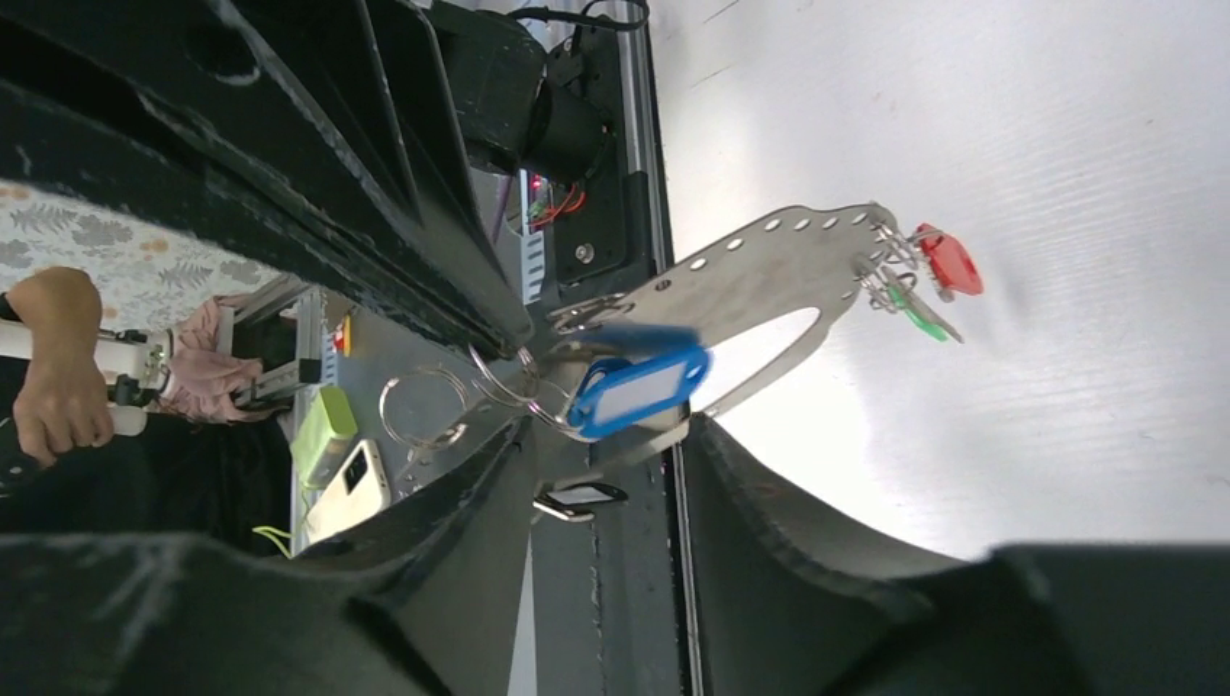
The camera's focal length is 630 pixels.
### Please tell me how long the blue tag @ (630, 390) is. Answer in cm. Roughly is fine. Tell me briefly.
Approximately 4 cm.

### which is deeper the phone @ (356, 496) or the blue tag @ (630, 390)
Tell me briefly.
The phone, I'd say.

